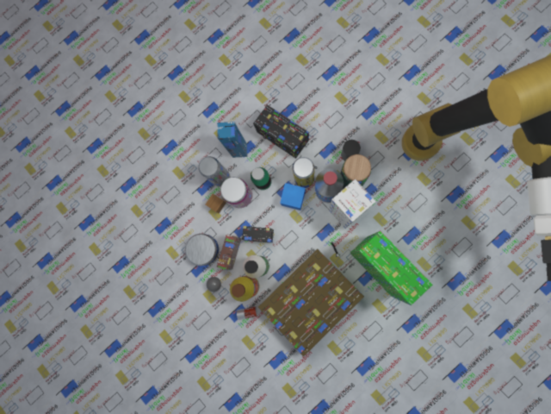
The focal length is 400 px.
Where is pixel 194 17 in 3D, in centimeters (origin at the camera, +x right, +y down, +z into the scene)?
(-23.9, -55.4, 117.8)

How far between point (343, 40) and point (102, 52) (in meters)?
0.70

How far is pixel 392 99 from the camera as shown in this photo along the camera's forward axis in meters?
1.09

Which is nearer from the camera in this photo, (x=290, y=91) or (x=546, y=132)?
(x=546, y=132)

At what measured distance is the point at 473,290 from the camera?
100.8cm

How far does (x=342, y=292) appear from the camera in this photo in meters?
0.98

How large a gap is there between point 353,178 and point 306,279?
0.27m

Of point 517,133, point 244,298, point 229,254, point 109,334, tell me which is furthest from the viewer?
point 109,334

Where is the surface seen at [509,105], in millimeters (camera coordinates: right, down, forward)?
(332, -144, 571)

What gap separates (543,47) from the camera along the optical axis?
107.2cm

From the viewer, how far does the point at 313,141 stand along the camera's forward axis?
1097mm

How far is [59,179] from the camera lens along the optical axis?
3.777 feet

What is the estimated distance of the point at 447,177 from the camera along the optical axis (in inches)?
41.36

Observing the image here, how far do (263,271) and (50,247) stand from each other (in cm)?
62.8

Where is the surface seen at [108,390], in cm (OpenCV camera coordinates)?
(-44.0, 48.3, 106.0)

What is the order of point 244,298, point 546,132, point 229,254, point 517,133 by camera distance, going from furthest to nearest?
point 229,254 → point 244,298 → point 517,133 → point 546,132

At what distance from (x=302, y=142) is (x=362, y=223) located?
0.862 feet

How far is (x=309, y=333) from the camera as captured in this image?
972 mm

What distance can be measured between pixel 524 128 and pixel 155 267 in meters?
0.90

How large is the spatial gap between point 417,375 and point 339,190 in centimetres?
50.0

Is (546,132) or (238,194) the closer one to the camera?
(546,132)

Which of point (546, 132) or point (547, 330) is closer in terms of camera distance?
point (546, 132)

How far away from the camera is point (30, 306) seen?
111.0 centimetres
